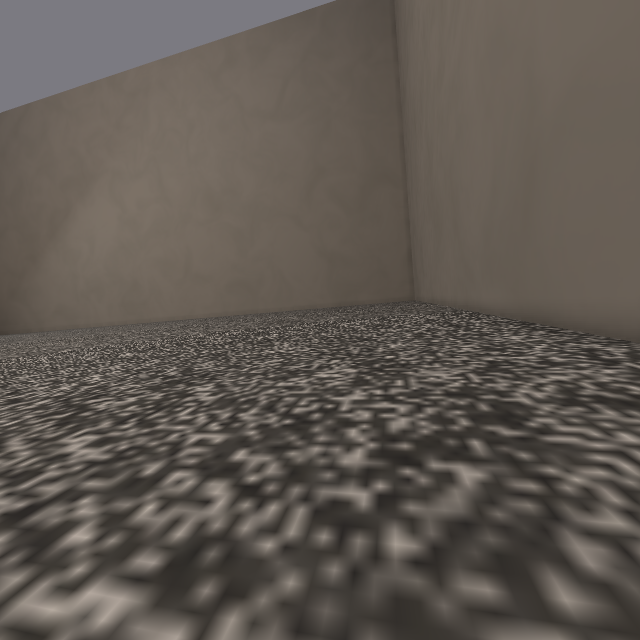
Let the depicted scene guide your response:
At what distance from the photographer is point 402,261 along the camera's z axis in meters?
2.969

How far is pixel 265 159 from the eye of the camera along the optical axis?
3.215 metres

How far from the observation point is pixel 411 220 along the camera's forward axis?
2.694 metres

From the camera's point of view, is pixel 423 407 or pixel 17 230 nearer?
pixel 423 407

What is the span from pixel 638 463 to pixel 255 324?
1139 millimetres

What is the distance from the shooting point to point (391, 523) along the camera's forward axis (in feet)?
0.282

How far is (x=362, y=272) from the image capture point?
120.84 inches

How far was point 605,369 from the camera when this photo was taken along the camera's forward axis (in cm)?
21.1

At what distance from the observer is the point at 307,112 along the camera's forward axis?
10.077 feet

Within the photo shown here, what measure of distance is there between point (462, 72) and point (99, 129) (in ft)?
14.996

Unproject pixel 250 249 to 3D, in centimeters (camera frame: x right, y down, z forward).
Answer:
(-78.0, -79.1, 333.8)

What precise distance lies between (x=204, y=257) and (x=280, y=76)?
2075 millimetres

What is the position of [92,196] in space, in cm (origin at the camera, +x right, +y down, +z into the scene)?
(-289.3, -157.1, 378.2)

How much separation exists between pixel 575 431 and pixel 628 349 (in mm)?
210

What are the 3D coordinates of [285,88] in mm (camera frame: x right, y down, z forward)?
(-360, -2417, 3105)

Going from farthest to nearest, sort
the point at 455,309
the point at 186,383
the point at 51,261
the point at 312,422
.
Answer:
the point at 51,261 → the point at 455,309 → the point at 186,383 → the point at 312,422

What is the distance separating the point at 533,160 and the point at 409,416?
500mm

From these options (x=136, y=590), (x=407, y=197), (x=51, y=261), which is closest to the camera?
(x=136, y=590)

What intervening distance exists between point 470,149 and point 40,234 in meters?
5.349

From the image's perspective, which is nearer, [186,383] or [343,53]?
[186,383]

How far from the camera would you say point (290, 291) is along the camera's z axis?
3267 millimetres

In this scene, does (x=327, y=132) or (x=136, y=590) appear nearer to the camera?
(x=136, y=590)

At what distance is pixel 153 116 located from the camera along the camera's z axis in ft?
11.450
